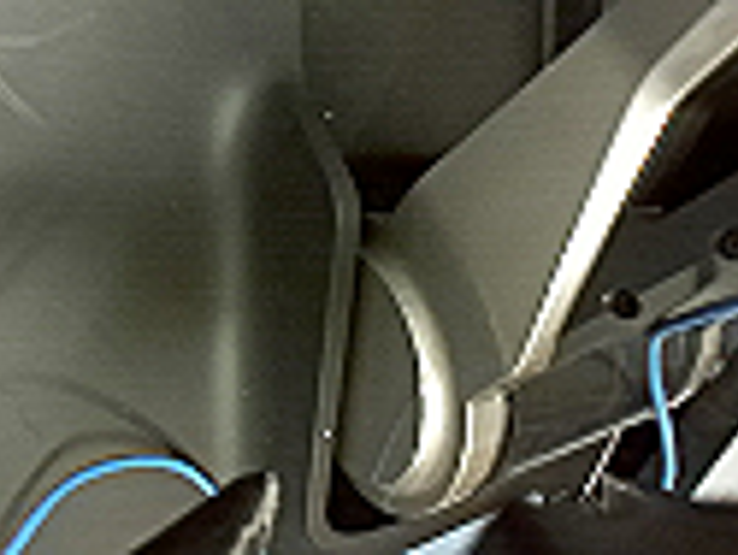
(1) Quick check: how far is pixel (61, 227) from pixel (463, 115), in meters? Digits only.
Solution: 0.216
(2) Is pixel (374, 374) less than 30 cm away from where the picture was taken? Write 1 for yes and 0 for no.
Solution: 1
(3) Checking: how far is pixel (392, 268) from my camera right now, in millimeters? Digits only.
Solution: 195
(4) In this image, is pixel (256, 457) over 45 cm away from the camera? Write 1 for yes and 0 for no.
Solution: 0
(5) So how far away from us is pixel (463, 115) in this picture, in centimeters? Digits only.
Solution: 30.4
